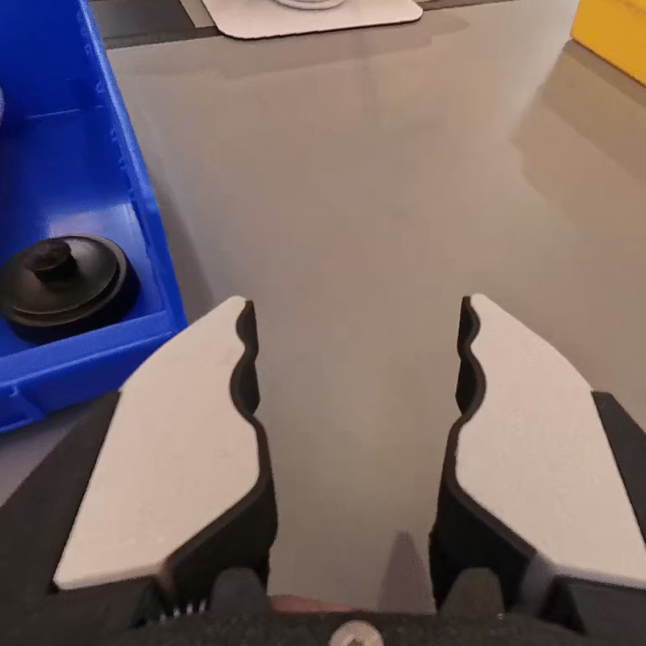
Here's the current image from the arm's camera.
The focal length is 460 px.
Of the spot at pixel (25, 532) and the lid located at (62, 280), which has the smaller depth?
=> the spot at pixel (25, 532)
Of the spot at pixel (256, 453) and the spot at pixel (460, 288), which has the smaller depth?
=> the spot at pixel (256, 453)
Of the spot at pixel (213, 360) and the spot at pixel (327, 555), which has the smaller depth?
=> the spot at pixel (213, 360)
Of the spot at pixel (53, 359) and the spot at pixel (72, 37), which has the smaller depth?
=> the spot at pixel (53, 359)
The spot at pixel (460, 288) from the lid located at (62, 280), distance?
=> 21 cm
